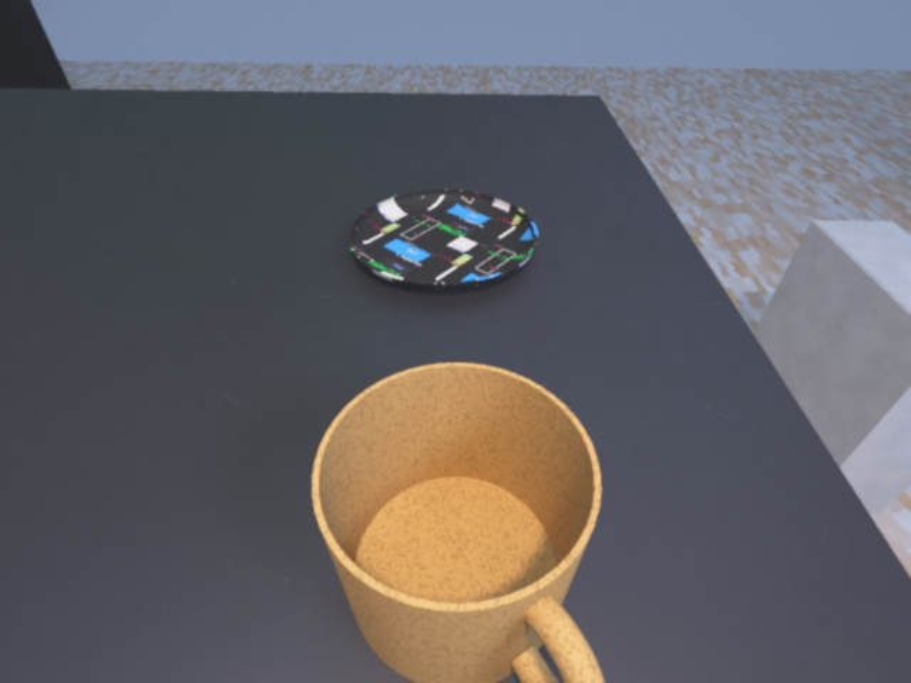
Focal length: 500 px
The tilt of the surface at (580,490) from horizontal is 89°.
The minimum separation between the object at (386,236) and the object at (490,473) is 0.14 metres.
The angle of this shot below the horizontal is 41°.
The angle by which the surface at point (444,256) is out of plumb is 90°.
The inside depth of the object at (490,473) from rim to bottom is 0.07 metres.
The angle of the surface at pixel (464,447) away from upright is 1°.
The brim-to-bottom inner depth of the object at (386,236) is 0.01 metres.
